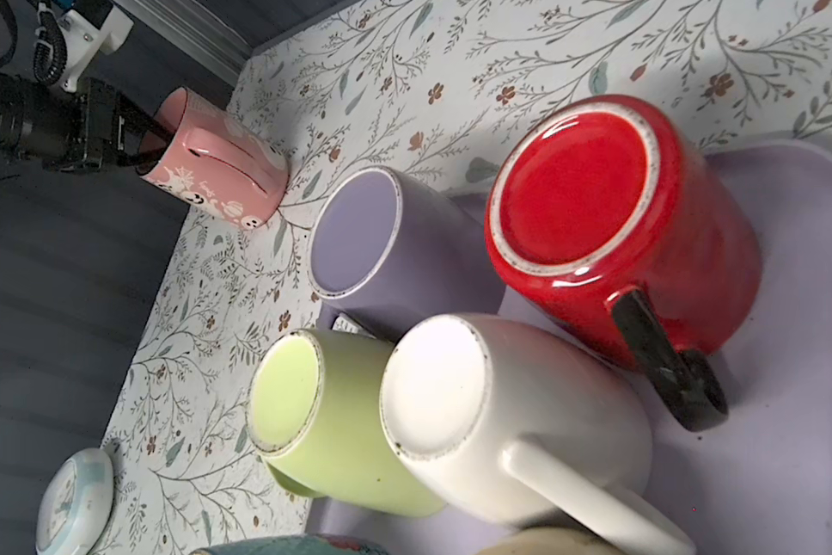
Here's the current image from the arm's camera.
hey, quick one: if someone slid the pink patterned mug seen at (223,170) over to the tray seen at (755,482), would it be getting closer to the camera or farther from it? Format: JSON
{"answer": "closer"}
Is the measured width of the pink patterned mug seen at (223,170) below 0.3m? Format: JSON
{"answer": true}
Across the image, toward the small pale lid seen at (74,511), which way does the tray seen at (755,482) need to go? Left or right? Format: JSON
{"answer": "left"}
which direction in depth does the small pale lid seen at (74,511) travel to get to the cream mug seen at (515,425): farther from the camera or closer to it? Format: JSON
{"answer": "closer"}
To end up at the cream mug seen at (515,425), should the small pale lid seen at (74,511) be nudged left or right? Format: JSON
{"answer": "right"}
Going by the picture alone, is the pink patterned mug seen at (223,170) up or down from the cream mug seen at (515,425)? One word. Format: JSON
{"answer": "up"}
